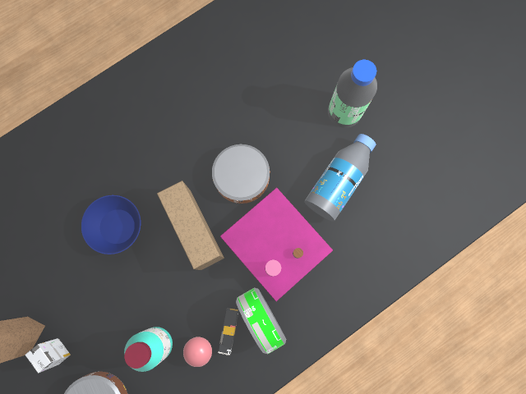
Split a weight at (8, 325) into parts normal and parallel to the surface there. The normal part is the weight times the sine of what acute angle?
0°
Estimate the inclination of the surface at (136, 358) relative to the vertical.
90°
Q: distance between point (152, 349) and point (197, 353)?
69 mm
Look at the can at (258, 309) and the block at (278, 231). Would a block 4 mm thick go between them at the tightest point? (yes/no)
Yes
